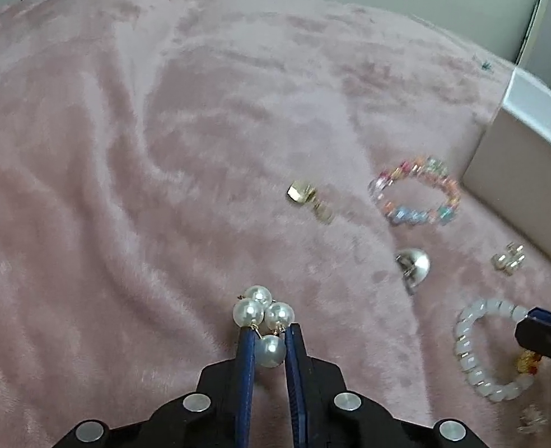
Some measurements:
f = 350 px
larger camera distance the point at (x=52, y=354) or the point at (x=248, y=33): point at (x=248, y=33)
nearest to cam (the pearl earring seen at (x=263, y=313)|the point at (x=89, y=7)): pearl earring seen at (x=263, y=313)
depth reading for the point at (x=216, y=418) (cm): 6.7
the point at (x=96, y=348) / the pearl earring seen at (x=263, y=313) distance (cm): 7.3
